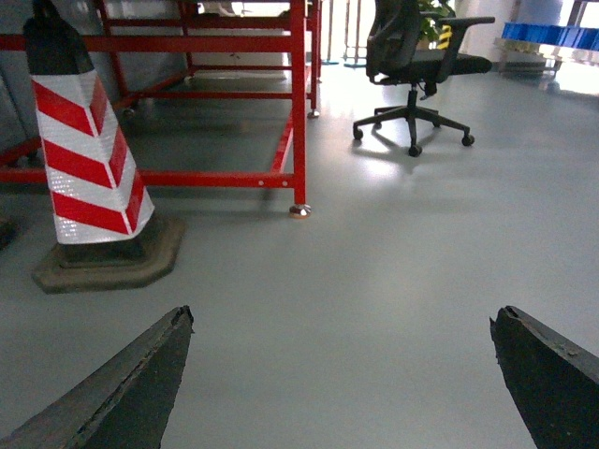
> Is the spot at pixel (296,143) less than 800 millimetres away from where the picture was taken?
no
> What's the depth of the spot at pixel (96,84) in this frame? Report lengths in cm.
92.2
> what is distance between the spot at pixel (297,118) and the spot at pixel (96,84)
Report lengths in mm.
544
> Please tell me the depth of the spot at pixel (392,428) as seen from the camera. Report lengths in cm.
69.1
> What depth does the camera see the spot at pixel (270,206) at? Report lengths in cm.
141.8
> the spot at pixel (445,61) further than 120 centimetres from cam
yes
